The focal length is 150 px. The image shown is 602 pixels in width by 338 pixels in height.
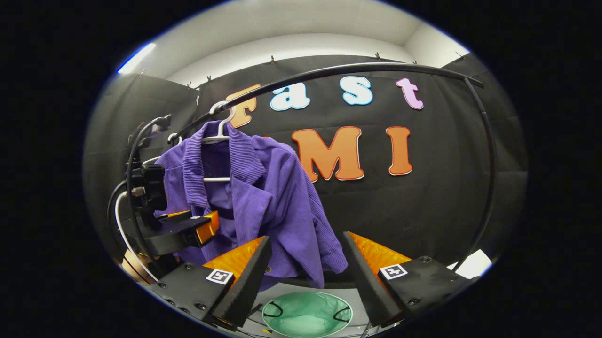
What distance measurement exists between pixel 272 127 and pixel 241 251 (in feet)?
2.720

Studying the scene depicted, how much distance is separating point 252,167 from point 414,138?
2.905ft

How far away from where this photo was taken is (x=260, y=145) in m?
0.305

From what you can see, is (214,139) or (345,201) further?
(345,201)

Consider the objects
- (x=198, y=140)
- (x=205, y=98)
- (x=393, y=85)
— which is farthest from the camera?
(x=205, y=98)

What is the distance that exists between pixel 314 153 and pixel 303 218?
0.550m

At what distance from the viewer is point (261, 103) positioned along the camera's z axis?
0.829 m

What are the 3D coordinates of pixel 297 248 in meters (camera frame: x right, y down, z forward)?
(-0.010, 0.192, 0.299)

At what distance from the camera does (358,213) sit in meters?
0.806

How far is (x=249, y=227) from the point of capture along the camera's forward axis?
254 millimetres

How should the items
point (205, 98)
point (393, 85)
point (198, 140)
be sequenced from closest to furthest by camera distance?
point (198, 140), point (393, 85), point (205, 98)

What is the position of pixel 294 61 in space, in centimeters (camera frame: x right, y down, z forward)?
(-5.1, -86.6, 77.1)

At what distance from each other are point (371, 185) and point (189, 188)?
811 mm

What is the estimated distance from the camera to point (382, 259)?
0.082 metres

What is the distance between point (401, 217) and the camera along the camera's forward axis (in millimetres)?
755

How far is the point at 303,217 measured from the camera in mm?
315

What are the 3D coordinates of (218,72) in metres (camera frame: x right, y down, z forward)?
(-0.631, -0.859, 0.770)

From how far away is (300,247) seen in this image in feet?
0.981

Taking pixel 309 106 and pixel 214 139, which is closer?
pixel 214 139

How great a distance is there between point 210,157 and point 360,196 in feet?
2.474

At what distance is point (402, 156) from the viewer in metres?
0.715

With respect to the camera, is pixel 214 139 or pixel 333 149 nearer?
pixel 214 139

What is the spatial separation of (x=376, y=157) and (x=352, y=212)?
38.0cm
